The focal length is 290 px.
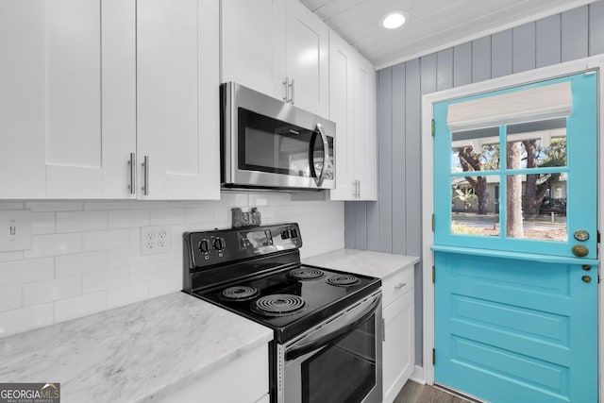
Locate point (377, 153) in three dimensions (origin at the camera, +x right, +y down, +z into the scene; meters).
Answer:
(0.62, -0.40, 2.39)

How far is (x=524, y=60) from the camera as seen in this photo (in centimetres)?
178

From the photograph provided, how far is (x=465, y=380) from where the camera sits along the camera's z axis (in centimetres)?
199

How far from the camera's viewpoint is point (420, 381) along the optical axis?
213cm

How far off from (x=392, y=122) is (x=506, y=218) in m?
1.05

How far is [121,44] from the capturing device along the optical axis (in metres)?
0.92

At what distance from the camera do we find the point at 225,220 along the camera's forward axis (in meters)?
1.61

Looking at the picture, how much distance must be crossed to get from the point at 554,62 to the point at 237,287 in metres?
2.18

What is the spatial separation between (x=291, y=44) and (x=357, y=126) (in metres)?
0.79

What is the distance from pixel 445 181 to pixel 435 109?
1.75ft

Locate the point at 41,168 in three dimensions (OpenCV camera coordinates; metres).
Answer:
(-0.69, -0.09, 0.77)

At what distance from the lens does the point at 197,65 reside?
3.70 feet

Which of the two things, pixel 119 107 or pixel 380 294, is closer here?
pixel 119 107

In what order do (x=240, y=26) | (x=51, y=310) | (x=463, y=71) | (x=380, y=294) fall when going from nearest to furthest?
(x=51, y=310) < (x=240, y=26) < (x=380, y=294) < (x=463, y=71)

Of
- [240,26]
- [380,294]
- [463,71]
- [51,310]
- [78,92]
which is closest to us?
[78,92]

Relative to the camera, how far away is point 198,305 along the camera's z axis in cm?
122

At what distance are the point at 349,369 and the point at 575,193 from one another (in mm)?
1581

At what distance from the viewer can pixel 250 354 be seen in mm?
944

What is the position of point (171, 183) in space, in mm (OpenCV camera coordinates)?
(-472, -65, 1051)

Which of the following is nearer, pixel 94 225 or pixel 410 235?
pixel 94 225

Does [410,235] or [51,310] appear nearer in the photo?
[51,310]

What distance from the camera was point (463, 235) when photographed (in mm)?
2010

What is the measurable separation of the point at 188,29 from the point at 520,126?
1.95m
